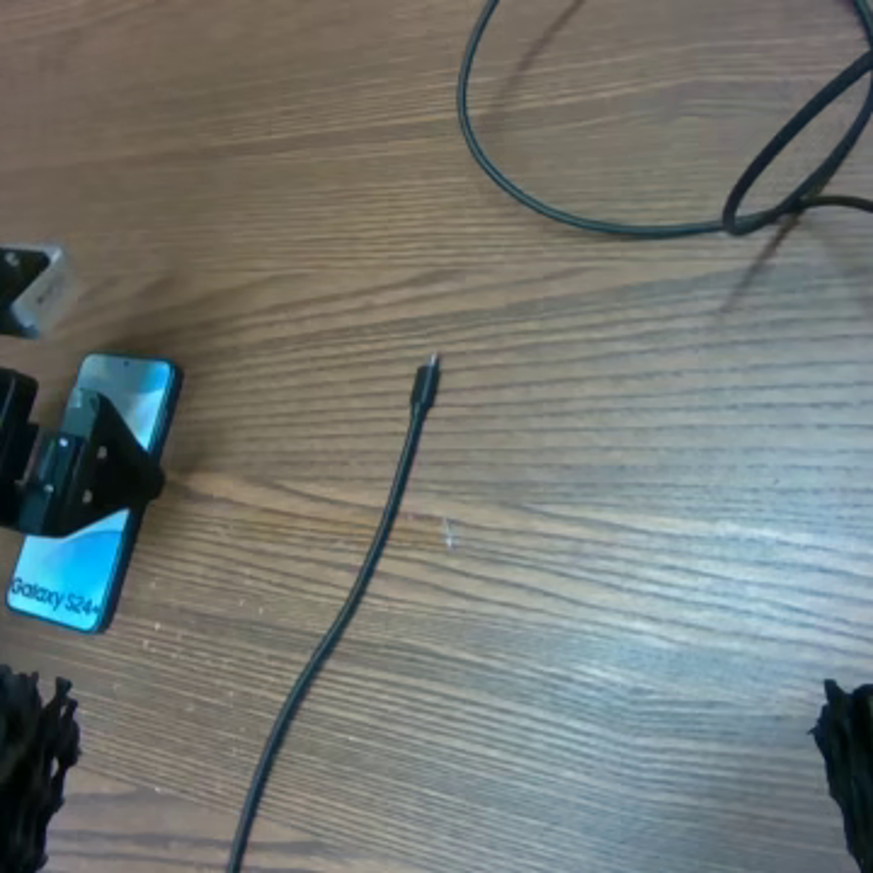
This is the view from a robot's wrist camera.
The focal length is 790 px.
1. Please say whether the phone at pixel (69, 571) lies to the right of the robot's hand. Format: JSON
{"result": false}
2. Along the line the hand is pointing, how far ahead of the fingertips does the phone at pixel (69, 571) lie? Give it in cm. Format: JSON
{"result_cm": 29}
